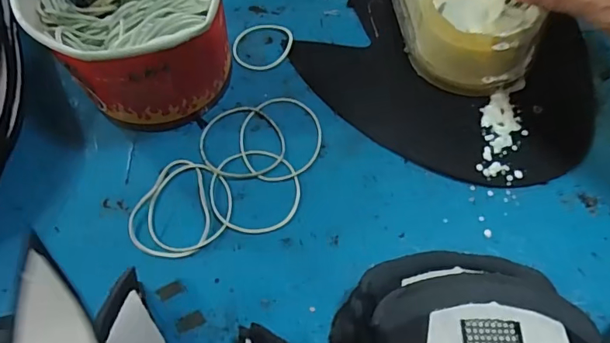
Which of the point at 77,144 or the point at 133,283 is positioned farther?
the point at 77,144

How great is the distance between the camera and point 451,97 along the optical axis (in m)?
0.32

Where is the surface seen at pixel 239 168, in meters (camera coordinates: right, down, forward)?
(-0.040, -0.002, 0.296)

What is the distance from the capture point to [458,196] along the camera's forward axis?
0.28m

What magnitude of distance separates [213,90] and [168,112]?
3.1 cm

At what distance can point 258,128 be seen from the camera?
31.2cm

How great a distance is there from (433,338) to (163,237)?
0.15 meters

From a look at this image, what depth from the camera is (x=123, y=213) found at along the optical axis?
28.7 cm

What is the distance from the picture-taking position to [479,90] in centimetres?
31.0

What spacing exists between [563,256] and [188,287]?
202mm

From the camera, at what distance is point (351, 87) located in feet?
1.07

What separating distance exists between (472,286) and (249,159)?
0.484 feet

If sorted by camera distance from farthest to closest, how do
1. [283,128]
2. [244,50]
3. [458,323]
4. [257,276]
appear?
1. [244,50]
2. [283,128]
3. [257,276]
4. [458,323]

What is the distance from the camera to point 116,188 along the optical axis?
0.974 ft

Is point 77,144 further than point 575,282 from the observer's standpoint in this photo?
Yes

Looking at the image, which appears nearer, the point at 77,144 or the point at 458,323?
the point at 458,323

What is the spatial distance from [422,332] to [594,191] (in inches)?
5.86

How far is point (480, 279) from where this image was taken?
0.741ft

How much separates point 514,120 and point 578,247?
0.08 metres

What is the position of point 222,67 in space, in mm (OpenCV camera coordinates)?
(-51, -64, 304)

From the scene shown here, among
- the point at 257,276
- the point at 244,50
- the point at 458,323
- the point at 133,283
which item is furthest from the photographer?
the point at 244,50

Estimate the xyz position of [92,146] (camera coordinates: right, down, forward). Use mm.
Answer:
(-136, -16, 313)

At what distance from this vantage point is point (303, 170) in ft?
0.97
